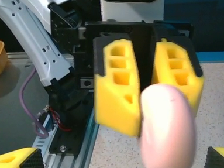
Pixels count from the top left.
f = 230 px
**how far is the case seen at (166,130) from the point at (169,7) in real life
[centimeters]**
Approx. 65.6cm.

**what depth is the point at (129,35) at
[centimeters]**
Approx. 18.0cm.

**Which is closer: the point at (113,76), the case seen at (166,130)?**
The case seen at (166,130).

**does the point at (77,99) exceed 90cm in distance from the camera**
No.

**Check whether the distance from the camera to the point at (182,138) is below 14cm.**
Yes.

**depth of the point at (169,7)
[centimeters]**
Approx. 68.6cm.

